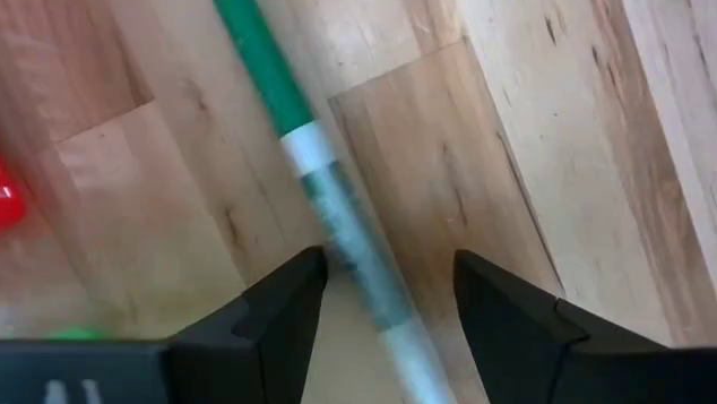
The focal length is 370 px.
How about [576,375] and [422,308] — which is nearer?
[576,375]

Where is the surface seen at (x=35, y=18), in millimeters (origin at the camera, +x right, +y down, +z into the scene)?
(-73, -41, 83)

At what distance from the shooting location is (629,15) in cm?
8.9

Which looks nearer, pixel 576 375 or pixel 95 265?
pixel 576 375

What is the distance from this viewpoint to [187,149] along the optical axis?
0.088m

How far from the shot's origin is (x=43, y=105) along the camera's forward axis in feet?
0.279

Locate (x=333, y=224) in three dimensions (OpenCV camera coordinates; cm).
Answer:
(-0.6, 0.6, 9.1)

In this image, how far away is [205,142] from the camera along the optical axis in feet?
0.289

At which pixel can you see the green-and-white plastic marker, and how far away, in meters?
(322, 203), 0.090 meters

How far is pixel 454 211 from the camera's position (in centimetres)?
9.3

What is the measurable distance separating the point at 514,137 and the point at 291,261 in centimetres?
6.4

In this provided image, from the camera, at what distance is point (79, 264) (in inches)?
3.54

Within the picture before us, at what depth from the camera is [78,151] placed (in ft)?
0.284

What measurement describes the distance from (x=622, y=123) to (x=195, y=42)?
0.351 ft

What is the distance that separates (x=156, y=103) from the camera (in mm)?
86

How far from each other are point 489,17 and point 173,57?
0.247 feet

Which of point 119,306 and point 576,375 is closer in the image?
point 576,375
